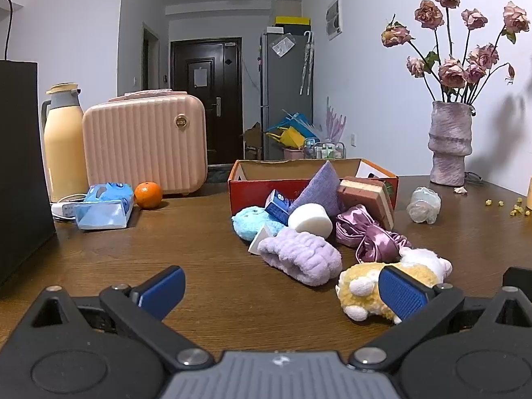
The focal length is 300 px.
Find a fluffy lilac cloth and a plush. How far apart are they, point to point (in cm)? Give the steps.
Fluffy lilac cloth: at (303, 255), depth ≈ 33.6 cm
Plush: at (249, 220), depth ≈ 46.0 cm
Offset across the image ≈ 8.0 cm
Depth offset = 46.0 - 33.6 = 12.4 cm
Straight-line distance = √(offset across the image² + depth offset²) = √(8.0² + 12.4²) = 14.8 cm
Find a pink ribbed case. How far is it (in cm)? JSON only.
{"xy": [143, 135], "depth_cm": 63.8}
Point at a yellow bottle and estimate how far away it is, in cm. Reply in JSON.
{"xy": [61, 113], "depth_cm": 60.6}
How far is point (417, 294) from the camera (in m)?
0.105
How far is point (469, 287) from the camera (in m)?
0.315
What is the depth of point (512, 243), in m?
0.414
